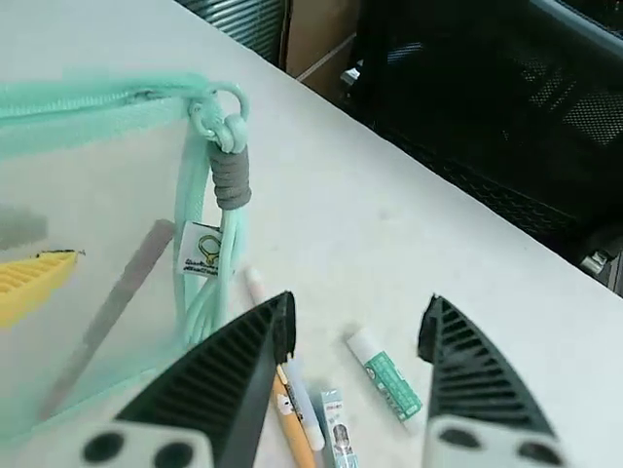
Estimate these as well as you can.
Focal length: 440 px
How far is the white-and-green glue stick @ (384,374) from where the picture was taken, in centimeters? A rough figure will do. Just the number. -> 32
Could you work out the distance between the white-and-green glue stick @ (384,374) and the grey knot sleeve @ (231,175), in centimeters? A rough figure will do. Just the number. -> 20
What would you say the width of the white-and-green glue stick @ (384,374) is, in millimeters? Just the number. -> 20
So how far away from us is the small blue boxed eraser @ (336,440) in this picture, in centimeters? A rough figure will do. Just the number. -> 29
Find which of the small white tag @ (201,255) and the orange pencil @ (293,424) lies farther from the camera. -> orange pencil
